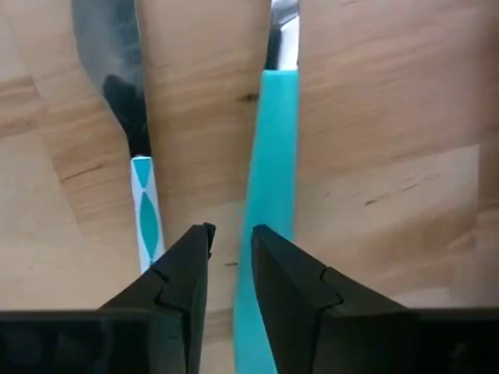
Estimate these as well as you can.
Query: With left and right reversed by mistake, which of the plain teal handle near (272, 171) or the teal-and-white utensil handle near (142, 181) would be picked as 'the one on the right'?
Result: the teal-and-white utensil handle
Query: If I put my fingers on the right side of the plain teal handle near (272, 171), from the camera's view, are they between the plain teal handle near (272, 171) and the teal-and-white utensil handle near (142, 181)?
Result: no
